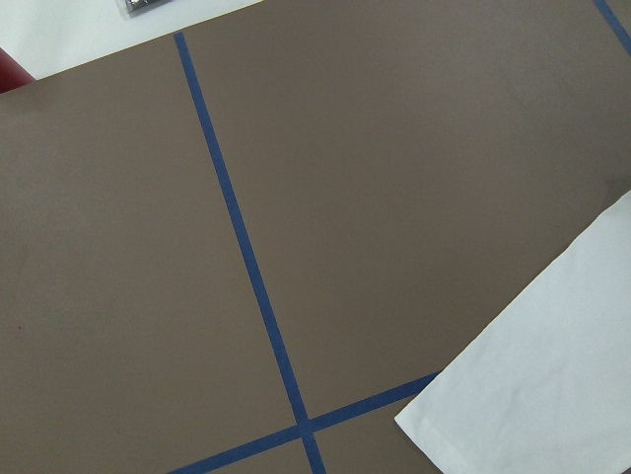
Query: 200 mm: is the surface at <422, 158> farther than that from the camera?
Result: Yes.
Query: Is the surface at <27, 129> nearer the camera than the surface at <10, 399>, or is it the reverse? Reply in plain English.
Result: The closer one is the surface at <10, 399>.
Query: Is the surface at <442, 396> more than 700 mm from where the picture was taken?
Result: No.
